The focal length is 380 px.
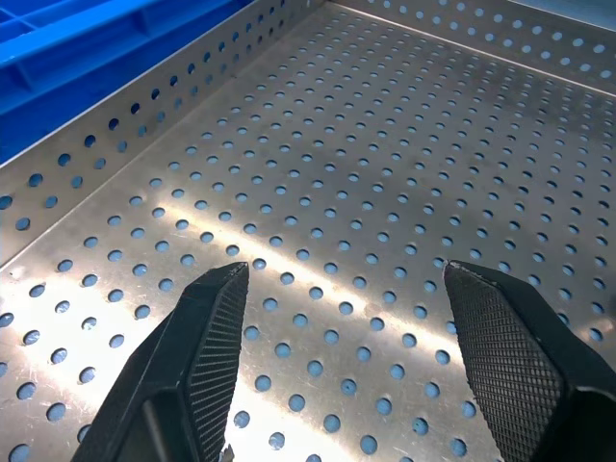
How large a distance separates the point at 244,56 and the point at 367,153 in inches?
4.81

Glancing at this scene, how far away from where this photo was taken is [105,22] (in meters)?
0.182

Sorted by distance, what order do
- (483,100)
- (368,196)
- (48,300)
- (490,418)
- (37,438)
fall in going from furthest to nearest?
1. (483,100)
2. (368,196)
3. (48,300)
4. (37,438)
5. (490,418)

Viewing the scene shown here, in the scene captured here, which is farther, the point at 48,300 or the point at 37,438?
the point at 48,300

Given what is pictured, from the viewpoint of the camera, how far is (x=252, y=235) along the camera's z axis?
201mm

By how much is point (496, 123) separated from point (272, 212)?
18.7 cm

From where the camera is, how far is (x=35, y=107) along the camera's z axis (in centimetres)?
18.2

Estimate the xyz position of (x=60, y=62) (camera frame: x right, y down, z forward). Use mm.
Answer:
(-114, -80, 179)

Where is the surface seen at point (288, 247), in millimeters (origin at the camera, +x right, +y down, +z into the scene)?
(-7, 9, 198)

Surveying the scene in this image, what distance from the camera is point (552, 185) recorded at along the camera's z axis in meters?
0.249

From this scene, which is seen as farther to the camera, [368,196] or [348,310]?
[368,196]

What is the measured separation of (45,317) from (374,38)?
12.67 inches

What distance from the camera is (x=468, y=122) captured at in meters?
0.279

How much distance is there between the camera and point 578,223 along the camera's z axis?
0.229 meters

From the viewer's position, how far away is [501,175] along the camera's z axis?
0.809 feet

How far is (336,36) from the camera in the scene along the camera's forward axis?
1.083 ft

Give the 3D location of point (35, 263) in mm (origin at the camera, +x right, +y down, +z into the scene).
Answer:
(-126, 15, 179)

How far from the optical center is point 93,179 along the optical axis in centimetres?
20.2

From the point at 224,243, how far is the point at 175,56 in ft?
0.370

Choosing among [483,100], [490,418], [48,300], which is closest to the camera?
[490,418]

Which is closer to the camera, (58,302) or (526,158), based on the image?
(58,302)

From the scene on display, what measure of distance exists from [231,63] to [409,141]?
0.452 ft

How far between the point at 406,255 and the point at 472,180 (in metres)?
0.079
